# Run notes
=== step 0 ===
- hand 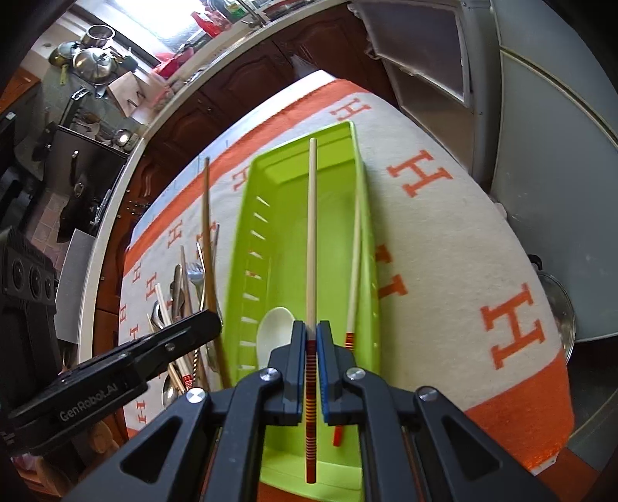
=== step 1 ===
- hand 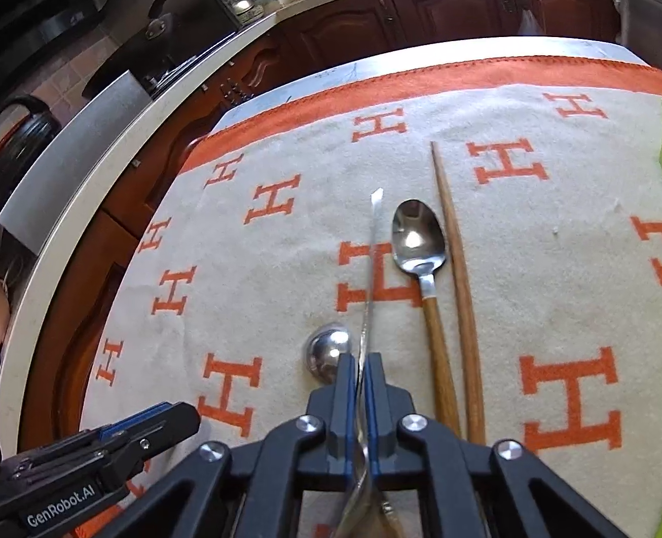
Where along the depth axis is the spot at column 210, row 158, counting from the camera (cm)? 35.9 centimetres.
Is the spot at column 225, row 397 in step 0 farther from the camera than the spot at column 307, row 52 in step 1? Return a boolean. False
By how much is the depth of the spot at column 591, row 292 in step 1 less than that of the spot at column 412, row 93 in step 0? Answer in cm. 59.8 centimetres.
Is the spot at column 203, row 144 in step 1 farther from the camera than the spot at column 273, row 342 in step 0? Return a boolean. True
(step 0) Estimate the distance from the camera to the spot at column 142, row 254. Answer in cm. 44.1 centimetres.
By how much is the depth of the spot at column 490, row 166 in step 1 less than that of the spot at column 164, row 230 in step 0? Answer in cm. 23.7 centimetres.
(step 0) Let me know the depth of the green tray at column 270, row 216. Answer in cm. 24.4 centimetres.
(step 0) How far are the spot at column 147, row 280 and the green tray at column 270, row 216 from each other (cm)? 31.9 centimetres.
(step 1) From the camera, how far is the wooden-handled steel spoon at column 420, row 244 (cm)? 15.3 centimetres.
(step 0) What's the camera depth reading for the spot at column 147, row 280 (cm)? 38.3 centimetres.
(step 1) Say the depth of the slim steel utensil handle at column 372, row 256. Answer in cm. 16.9 centimetres.
